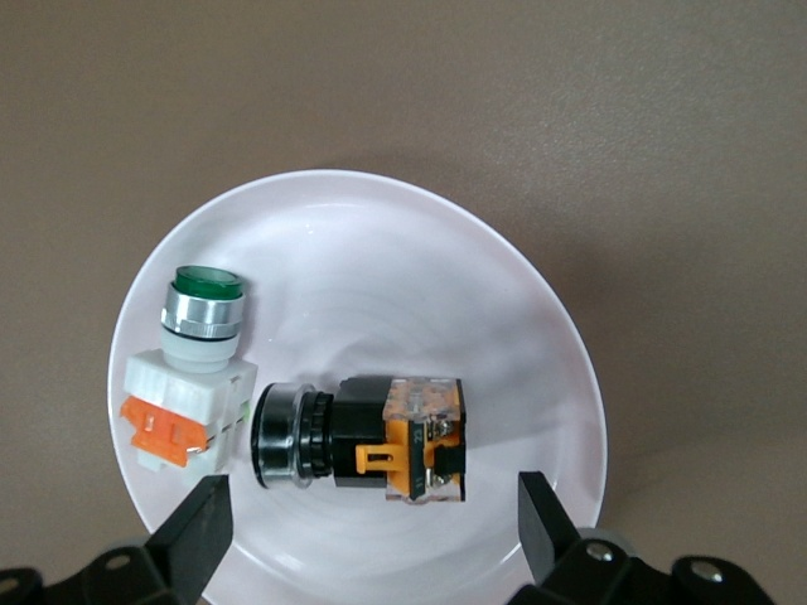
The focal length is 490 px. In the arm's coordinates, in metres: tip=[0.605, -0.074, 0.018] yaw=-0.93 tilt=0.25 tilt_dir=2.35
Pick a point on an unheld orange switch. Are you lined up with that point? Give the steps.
Unheld orange switch: pixel (359, 437)
Spot straight below the gripper: (374, 482)
Offset right in the picture ≈ -0.001 m
Offset up in the picture ≈ 0.020 m
Picture right, in the arm's axes = (cos(yaw), sin(yaw)) = (cos(-0.93), sin(-0.93)) = (0.598, -0.802)
Picture up, in the arm's axes = (-sin(yaw), cos(yaw)) = (0.802, 0.598)
Move = offset right · picture right + offset up · picture up = -0.001 · (0.598, -0.802) + 0.020 · (0.802, 0.598) = (0.015, 0.013) m
Target = tip + move = (0.605, -0.074) + (0.015, 0.013) = (0.620, -0.061) m
Length of the move = √(0.015² + 0.013²) = 0.01985 m
Lined up (within 0.02 m)? 0.01985 < 0.02, so yes
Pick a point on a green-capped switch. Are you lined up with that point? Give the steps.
Green-capped switch: pixel (191, 367)
Spot straight below the gripper: (374, 482)
Offset right in the picture ≈ -0.068 m
Offset up in the picture ≈ 0.036 m
Picture right, in the arm's axes = (cos(yaw), sin(yaw)) = (cos(-0.93), sin(-0.93)) = (0.598, -0.802)
Picture up, in the arm's axes = (-sin(yaw), cos(yaw)) = (0.802, 0.598)
Move = offset right · picture right + offset up · picture up = -0.068 · (0.598, -0.802) + 0.036 · (0.802, 0.598) = (-0.012, 0.076) m
Target = tip + move = (0.605, -0.074) + (-0.012, 0.076) = (0.593, 0.002) m
Length of the move = √((-0.012)² + 0.076²) = 0.077 m
Lined up (within 0.02 m)? 0.077 ≥ 0.02, so no
